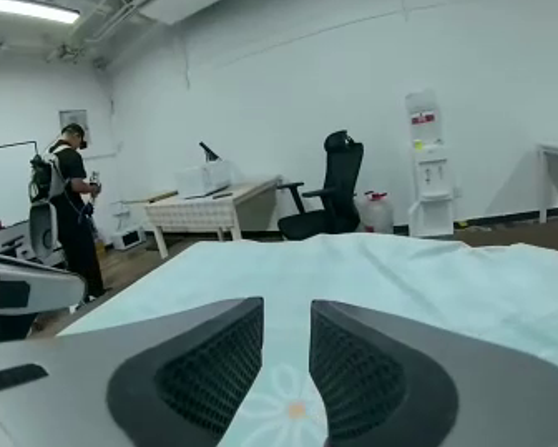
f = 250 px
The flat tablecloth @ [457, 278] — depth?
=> 0.40 m
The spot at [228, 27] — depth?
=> 2.32 m
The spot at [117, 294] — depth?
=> 0.62 m
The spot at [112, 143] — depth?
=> 3.60 m
